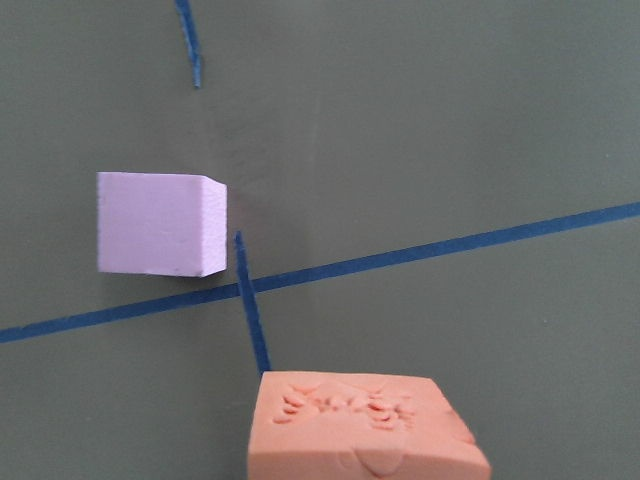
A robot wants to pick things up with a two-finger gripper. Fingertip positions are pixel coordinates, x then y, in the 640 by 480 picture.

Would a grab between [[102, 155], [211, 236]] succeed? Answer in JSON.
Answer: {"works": false, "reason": "finger_hits_object"}

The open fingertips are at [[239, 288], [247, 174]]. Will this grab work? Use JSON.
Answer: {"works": false, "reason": "slips"}

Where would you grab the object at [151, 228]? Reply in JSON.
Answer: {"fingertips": [[157, 160], [169, 289]]}

